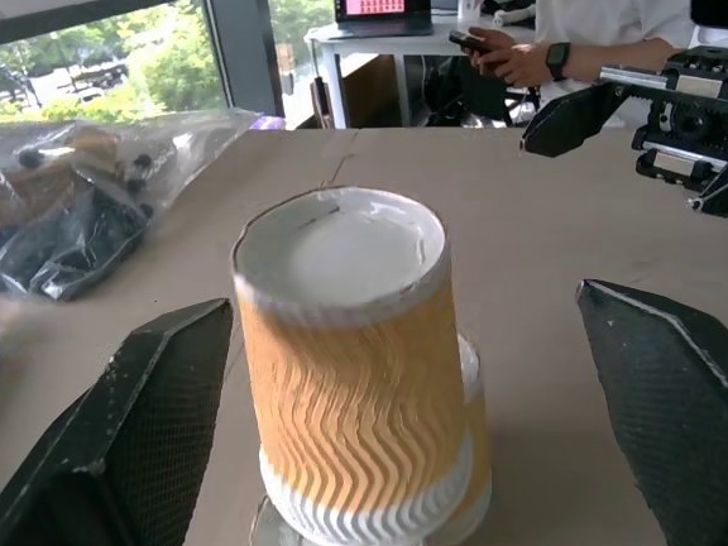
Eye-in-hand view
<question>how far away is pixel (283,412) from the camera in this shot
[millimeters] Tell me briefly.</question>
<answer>In camera coordinates, pixel (283,412) has a depth of 124 millimeters.</answer>
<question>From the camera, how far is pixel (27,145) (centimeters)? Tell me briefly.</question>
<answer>The camera sees pixel (27,145) at a depth of 45.8 centimeters.</answer>
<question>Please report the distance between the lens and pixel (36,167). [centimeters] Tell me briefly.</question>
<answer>The camera is separated from pixel (36,167) by 44.4 centimeters.</answer>
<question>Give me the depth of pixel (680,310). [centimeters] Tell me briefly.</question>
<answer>The camera sees pixel (680,310) at a depth of 7.7 centimeters.</answer>
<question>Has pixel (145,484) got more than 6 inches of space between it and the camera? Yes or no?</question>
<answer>No</answer>
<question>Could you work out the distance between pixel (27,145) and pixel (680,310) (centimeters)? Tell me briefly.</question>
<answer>The vector from pixel (27,145) to pixel (680,310) has a length of 53.9 centimeters.</answer>
